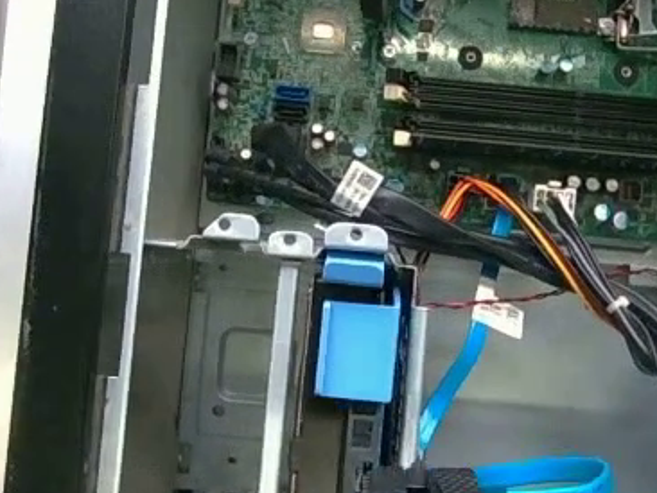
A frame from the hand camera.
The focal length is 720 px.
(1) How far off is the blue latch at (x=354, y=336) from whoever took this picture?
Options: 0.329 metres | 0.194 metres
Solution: 0.194 metres
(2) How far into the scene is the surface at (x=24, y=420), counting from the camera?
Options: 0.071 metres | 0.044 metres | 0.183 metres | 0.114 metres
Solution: 0.183 metres
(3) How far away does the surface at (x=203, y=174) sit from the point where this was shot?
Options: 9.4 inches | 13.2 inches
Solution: 13.2 inches
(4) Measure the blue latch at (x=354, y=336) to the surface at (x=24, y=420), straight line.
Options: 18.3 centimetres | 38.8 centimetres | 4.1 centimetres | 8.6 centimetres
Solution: 8.6 centimetres
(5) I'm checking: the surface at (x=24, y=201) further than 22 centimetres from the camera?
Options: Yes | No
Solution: Yes
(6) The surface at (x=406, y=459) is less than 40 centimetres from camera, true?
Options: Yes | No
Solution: Yes
